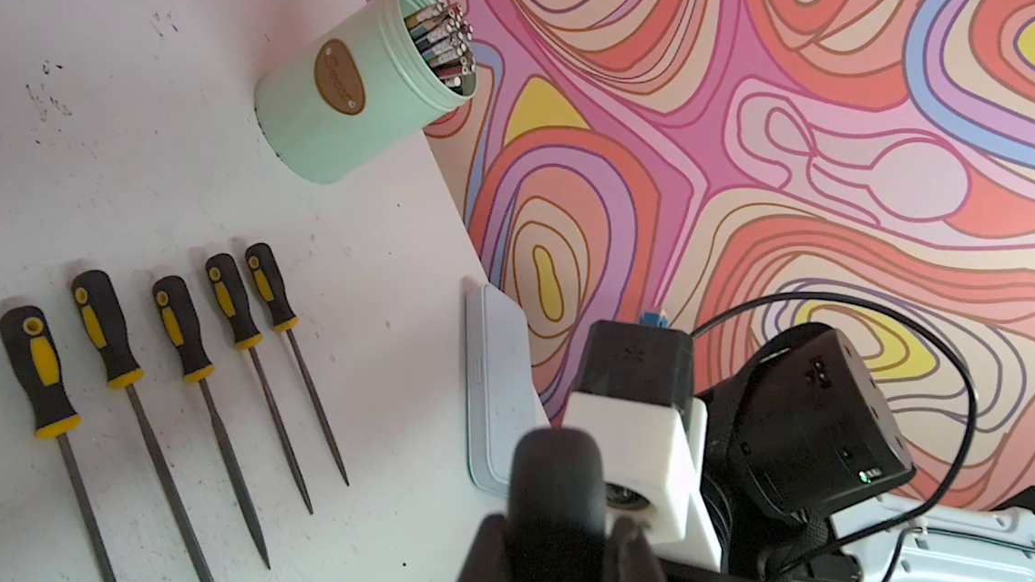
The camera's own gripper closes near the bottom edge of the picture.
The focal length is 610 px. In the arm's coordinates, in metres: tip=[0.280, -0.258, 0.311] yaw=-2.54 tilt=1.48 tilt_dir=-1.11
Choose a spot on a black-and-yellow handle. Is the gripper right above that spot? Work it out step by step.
Black-and-yellow handle: at (25, 331)
Where the gripper would land: below the image
Offset right in the image ≈ -0.033 m
Offset up in the image ≈ 0.159 m
Image right, in the arm's axes = (cos(yaw), sin(yaw)) = (cos(-2.54), sin(-2.54)) = (-0.824, -0.566)
Image up, in the arm's axes = (-sin(yaw), cos(yaw)) = (0.566, -0.824)
Move = offset right × image right + offset up × image up = -0.033 × (-0.824, -0.566) + 0.159 × (0.566, -0.824) = (0.117, -0.112) m
New position = tip + move = (0.280, -0.258) + (0.117, -0.112) = (0.397, -0.370) m
Length of the move = √(0.117² + (-0.112)²) = 0.162 m
Lined up (within 0.02 m)? 0.162 ≥ 0.02, so no
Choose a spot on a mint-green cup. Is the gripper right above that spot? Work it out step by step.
Mint-green cup: at (359, 91)
Where the gripper would land: below the image
Offset right in the image ≈ 0.019 m
Offset up in the image ≈ 0.390 m
Image right, in the arm's axes = (cos(yaw), sin(yaw)) = (cos(-2.54), sin(-2.54)) = (-0.824, -0.566)
Image up, in the arm's axes = (-sin(yaw), cos(yaw)) = (0.566, -0.824)
Move = offset right × image right + offset up × image up = 0.019 × (-0.824, -0.566) + 0.390 × (0.566, -0.824) = (0.205, -0.332) m
New position = tip + move = (0.280, -0.258) + (0.205, -0.332) = (0.485, -0.590) m
Length of the move = √(0.205² + (-0.332)²) = 0.390 m
Lined up (within 0.02 m)? 0.390 ≥ 0.02, so no
